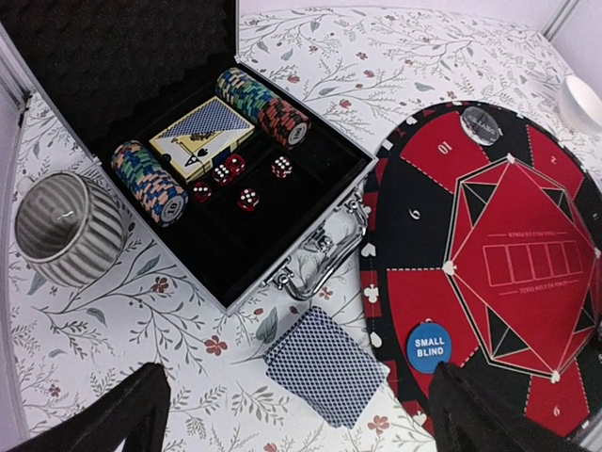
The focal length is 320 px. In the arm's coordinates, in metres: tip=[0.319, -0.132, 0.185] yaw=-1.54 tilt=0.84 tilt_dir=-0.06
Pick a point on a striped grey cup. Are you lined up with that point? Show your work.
Striped grey cup: pixel (68, 221)
Spot straight below the gripper: (281, 364)
Gap right in the picture: about -0.226 m
Gap up in the picture: about 0.119 m
Picture right, in the arm's axes = (cos(yaw), sin(yaw)) = (cos(-1.54), sin(-1.54)) = (0.031, -1.000)
Picture up, in the arm's axes = (-sin(yaw), cos(yaw)) = (1.000, 0.031)
Move = gap right * picture right + gap up * picture up = -0.226 * (0.031, -1.000) + 0.119 * (1.000, 0.031) = (0.112, 0.230) m
Goal = tip + move = (0.319, -0.132) + (0.112, 0.230) = (0.431, 0.098) m
Length of the move = sqrt(0.112^2 + 0.230^2) = 0.256 m
Lined up (within 0.02 m)? 0.256 >= 0.02, so no
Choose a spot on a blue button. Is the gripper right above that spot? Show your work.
Blue button: pixel (429, 343)
Spot straight below the gripper: (281, 364)
Gap right in the picture: about 0.138 m
Gap up in the picture: about 0.012 m
Picture right, in the arm's axes = (cos(yaw), sin(yaw)) = (cos(-1.54), sin(-1.54)) = (0.031, -1.000)
Picture up, in the arm's axes = (-sin(yaw), cos(yaw)) = (1.000, 0.031)
Move = gap right * picture right + gap up * picture up = 0.138 * (0.031, -1.000) + 0.012 * (1.000, 0.031) = (0.016, -0.138) m
Goal = tip + move = (0.319, -0.132) + (0.016, -0.138) = (0.335, -0.270) m
Length of the move = sqrt(0.016^2 + (-0.138)^2) = 0.139 m
Lined up (within 0.02 m)? 0.139 >= 0.02, so no
